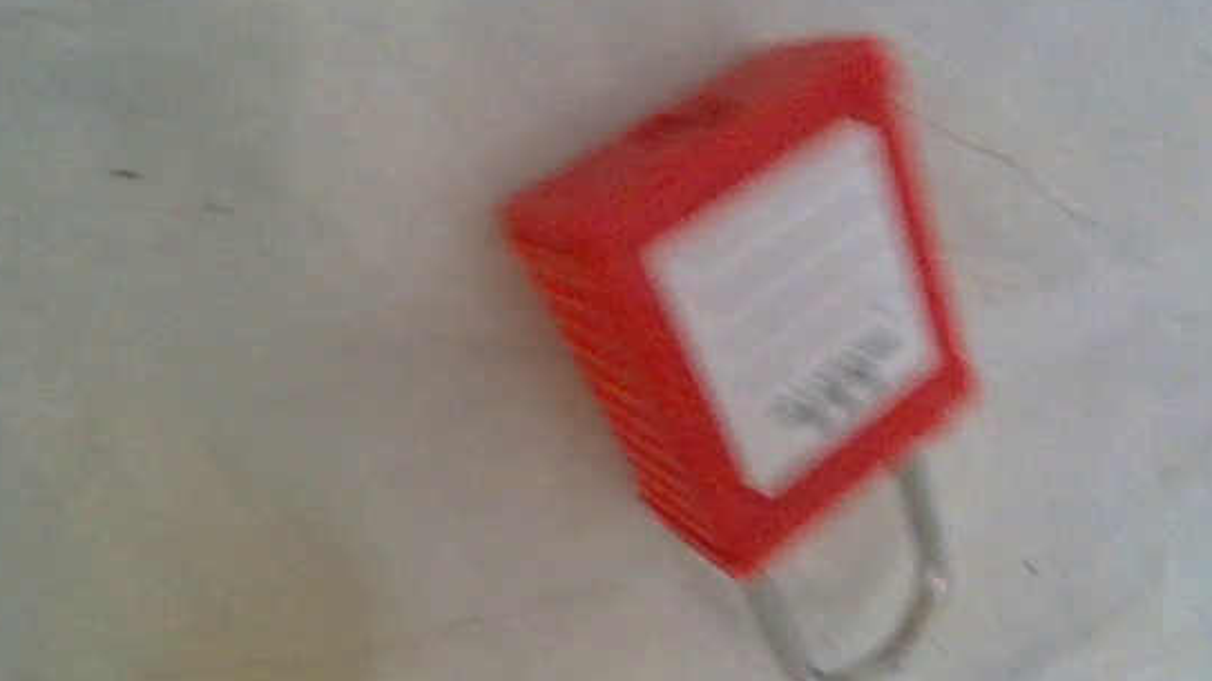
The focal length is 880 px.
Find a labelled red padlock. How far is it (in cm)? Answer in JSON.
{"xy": [733, 264], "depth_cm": 8.3}
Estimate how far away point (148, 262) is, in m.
0.078
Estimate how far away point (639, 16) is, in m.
0.092
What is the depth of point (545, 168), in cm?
9.3
